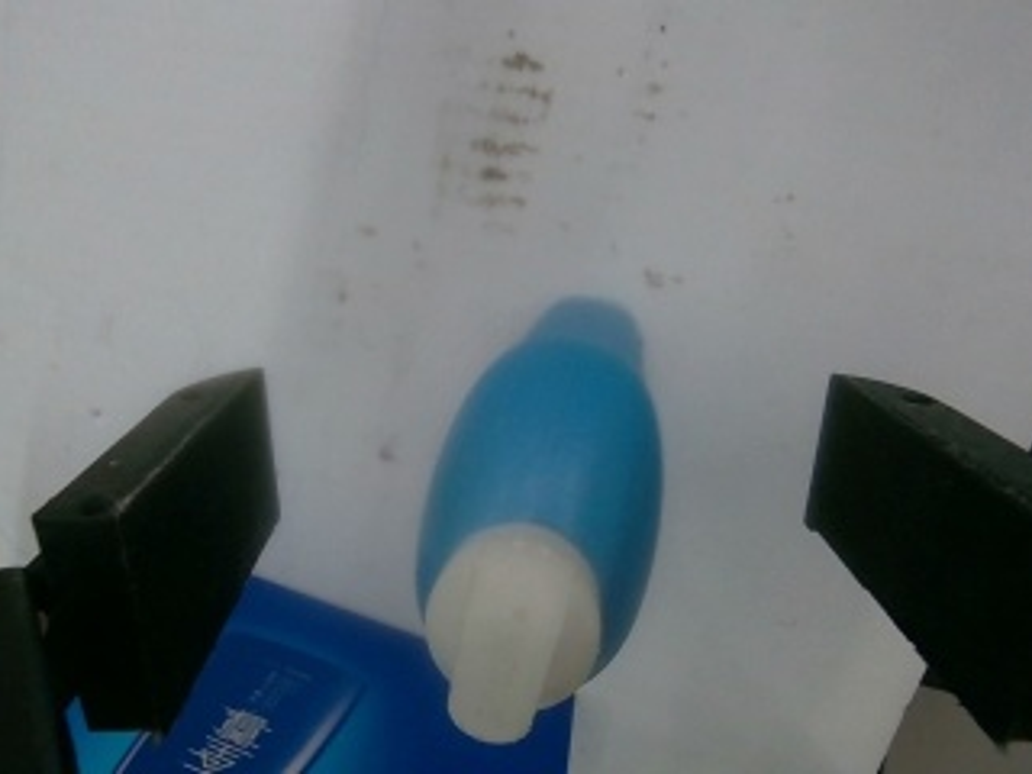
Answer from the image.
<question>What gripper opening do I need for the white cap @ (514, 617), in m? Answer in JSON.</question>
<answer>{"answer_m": 0.032}</answer>
